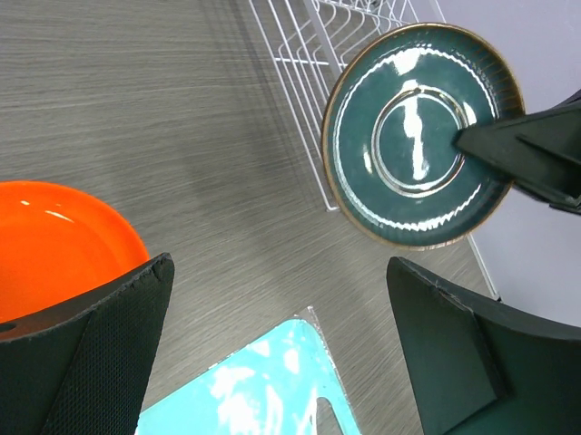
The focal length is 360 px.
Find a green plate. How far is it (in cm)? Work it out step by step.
Pixel: (428, 81)
Endpoints: (399, 244), (441, 23)
Size in the image = √((441 - 399)² + (244 - 23)²) = 225 px
True size ≈ 13.0 cm
Depth = focal length × true size / size in the image = 360 × 13.0 / 225 = 20.8 cm
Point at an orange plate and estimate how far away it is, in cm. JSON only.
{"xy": [65, 244], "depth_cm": 24.8}
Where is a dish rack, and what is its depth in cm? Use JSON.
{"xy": [323, 31], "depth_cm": 34.4}
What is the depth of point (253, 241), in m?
0.365
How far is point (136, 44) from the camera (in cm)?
34.5
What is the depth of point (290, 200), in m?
0.408
